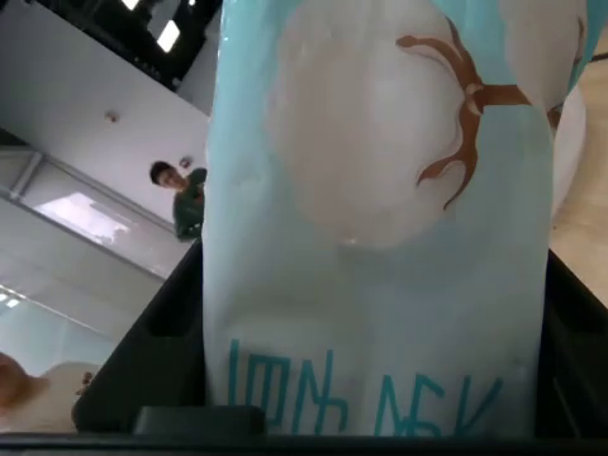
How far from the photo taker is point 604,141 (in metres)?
0.370

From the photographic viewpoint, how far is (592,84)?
432 mm

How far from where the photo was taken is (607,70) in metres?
0.422

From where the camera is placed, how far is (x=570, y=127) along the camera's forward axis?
0.348 m

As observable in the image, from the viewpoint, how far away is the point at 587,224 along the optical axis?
0.338m

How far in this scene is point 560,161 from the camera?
13.92 inches

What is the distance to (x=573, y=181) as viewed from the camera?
377mm

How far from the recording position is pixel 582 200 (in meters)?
0.355

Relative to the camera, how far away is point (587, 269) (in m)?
0.315
